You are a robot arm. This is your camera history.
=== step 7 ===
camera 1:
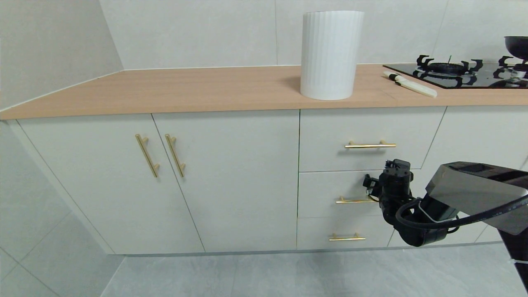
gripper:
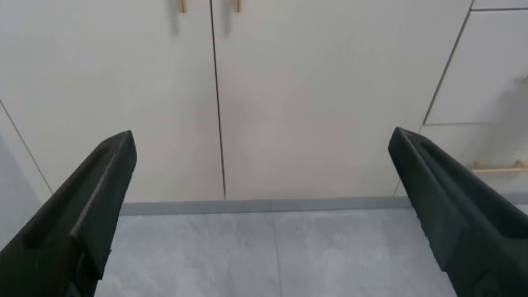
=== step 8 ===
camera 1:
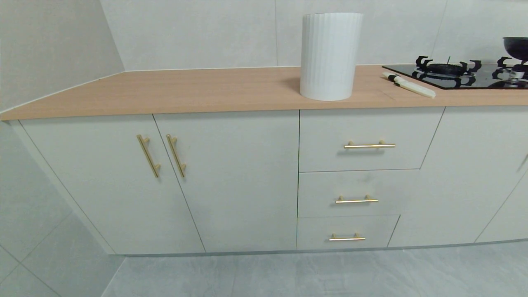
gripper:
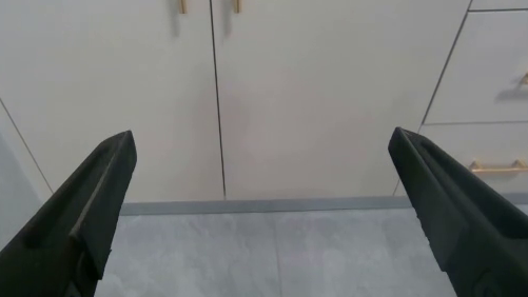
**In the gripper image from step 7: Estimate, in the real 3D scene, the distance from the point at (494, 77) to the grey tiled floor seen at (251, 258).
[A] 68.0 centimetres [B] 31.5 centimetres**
A

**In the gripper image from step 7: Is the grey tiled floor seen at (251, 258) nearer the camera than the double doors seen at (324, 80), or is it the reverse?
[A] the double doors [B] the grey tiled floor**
A

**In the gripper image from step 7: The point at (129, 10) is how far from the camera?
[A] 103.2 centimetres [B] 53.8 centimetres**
B

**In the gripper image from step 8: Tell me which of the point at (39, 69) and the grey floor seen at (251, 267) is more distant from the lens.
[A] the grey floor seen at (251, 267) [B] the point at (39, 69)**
A

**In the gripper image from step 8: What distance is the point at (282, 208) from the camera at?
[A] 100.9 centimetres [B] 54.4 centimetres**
A

